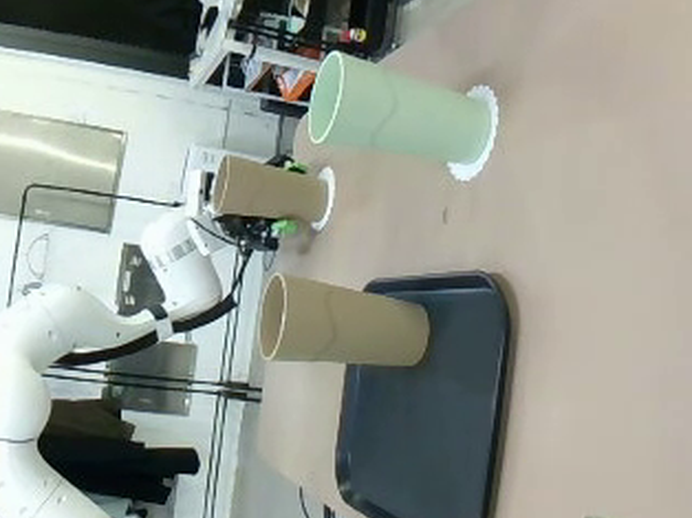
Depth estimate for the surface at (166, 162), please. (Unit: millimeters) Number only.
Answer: 4621
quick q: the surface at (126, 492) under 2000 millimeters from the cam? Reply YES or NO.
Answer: NO.
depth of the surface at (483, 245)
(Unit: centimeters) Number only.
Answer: 73.2
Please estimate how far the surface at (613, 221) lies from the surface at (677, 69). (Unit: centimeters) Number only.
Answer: 12.2
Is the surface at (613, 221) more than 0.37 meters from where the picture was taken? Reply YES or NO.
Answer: YES.
